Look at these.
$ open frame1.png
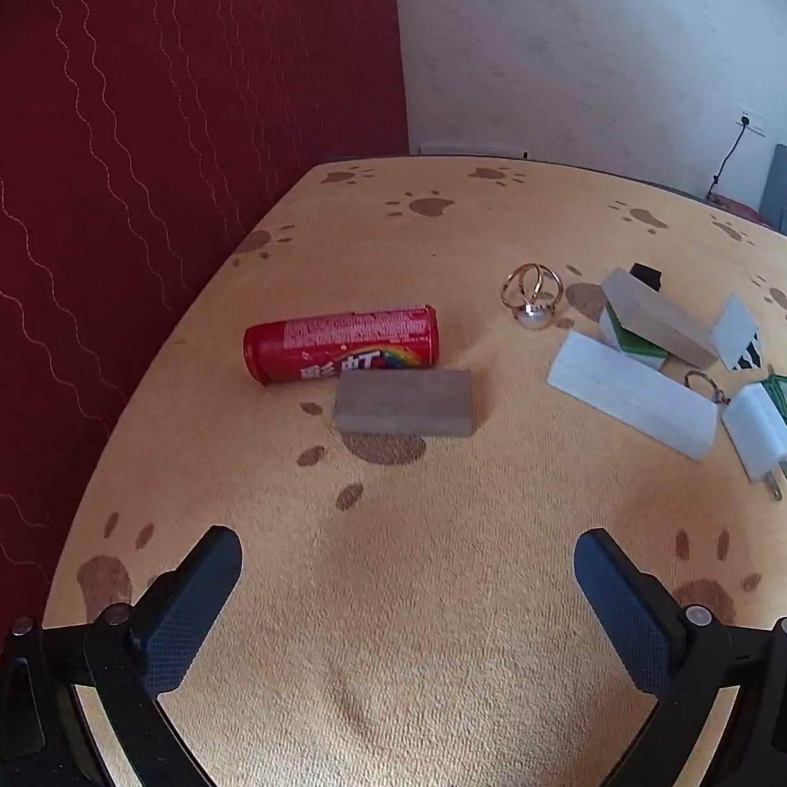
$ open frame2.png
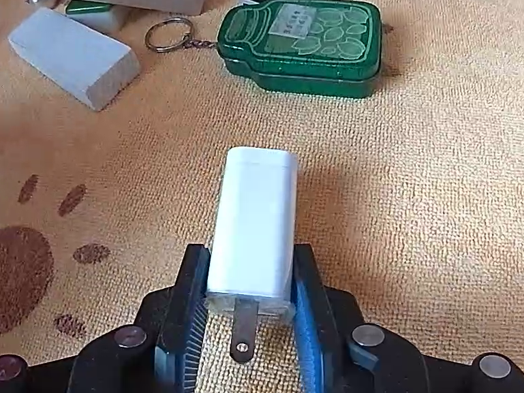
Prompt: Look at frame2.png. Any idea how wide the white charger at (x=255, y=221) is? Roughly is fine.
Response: around 0.02 m

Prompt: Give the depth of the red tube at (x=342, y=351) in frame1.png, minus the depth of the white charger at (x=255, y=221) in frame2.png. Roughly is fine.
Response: 0.06 m

